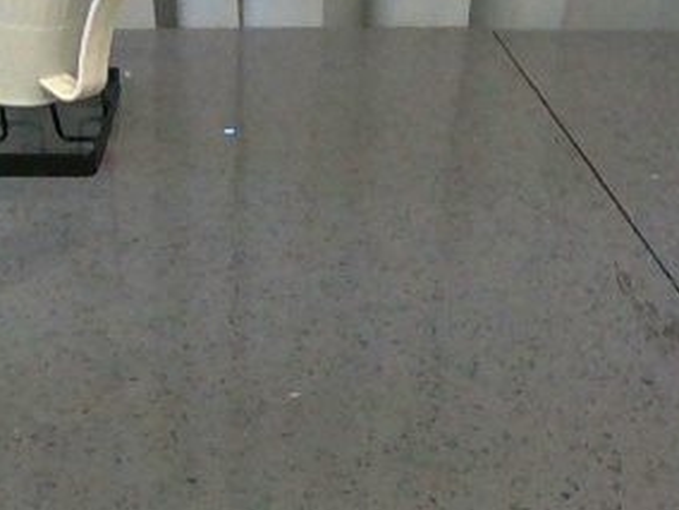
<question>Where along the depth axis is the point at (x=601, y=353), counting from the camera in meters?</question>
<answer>around 0.391 m</answer>
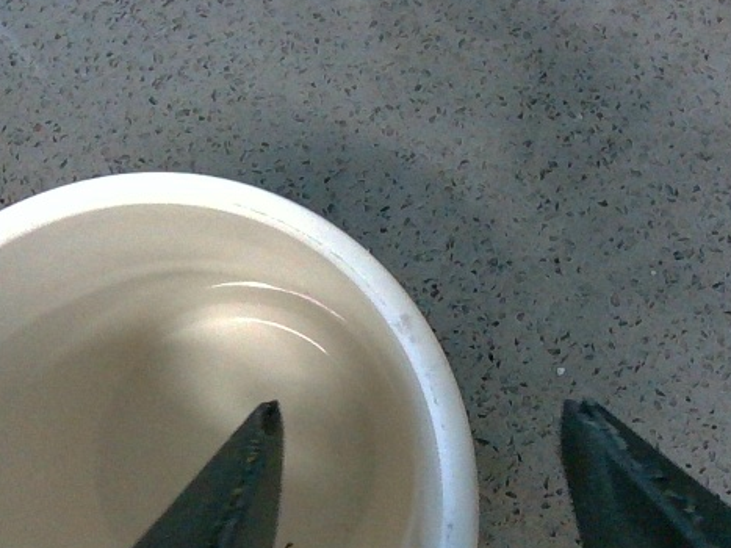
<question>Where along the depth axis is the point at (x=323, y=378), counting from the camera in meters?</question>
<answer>around 0.177 m</answer>
